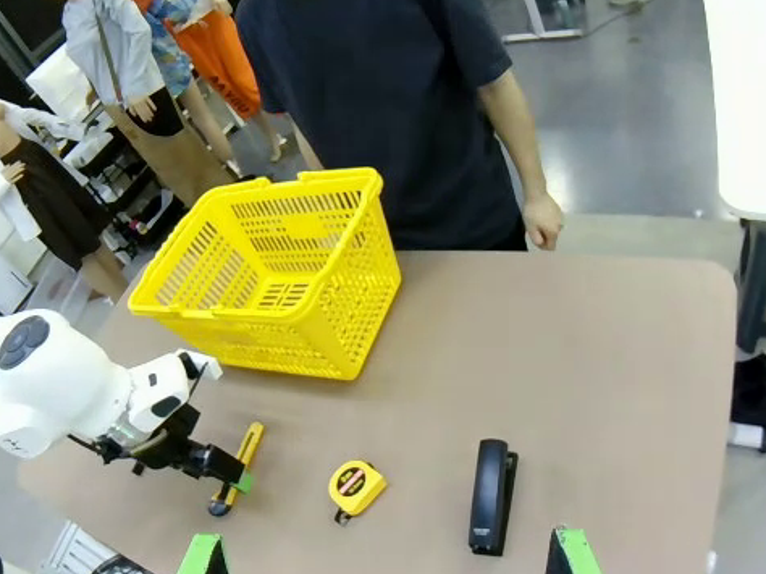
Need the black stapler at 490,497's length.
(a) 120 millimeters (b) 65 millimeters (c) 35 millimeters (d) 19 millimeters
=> a
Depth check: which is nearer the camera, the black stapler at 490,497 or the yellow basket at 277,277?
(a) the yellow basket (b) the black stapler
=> b
